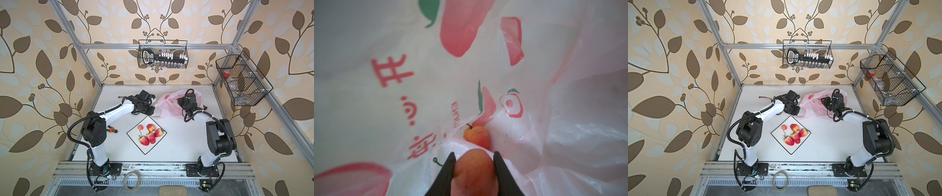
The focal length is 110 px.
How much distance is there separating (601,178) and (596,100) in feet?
0.26

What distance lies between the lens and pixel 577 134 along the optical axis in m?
0.14

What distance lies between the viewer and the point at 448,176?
68mm

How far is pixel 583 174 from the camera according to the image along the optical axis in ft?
0.41

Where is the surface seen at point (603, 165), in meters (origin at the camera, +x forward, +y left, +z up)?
(0.117, -0.137, -0.071)

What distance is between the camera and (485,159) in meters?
0.08

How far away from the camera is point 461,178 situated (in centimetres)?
7.4

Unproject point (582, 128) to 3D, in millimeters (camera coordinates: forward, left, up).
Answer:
(133, -131, -38)

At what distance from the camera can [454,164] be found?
0.08 metres

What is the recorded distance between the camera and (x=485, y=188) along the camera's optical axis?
7.3cm

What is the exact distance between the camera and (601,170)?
0.12 meters

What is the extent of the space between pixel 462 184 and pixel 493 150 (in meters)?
0.15

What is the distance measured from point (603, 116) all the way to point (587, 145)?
0.115 ft

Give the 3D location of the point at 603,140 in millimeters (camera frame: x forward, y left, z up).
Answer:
(120, -141, -46)

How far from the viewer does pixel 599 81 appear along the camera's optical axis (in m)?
0.13
